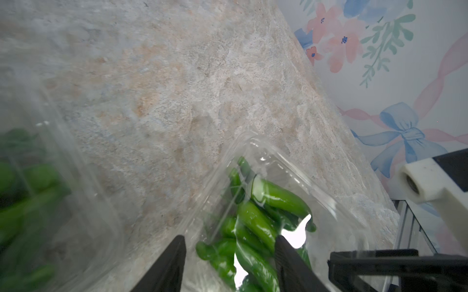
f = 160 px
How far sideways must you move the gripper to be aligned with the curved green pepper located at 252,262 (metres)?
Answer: Roughly 0.019 m right for the curved green pepper located at 252,262.
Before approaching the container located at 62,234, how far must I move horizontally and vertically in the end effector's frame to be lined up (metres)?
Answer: In the end effector's frame, pointing the fingers straight at the container located at 62,234 calls for a shift of 0.126 m left and 0.021 m down.
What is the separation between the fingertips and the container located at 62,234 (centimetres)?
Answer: The gap is 12.9 cm.
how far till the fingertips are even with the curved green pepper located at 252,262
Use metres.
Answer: Around 0.022 m to go.
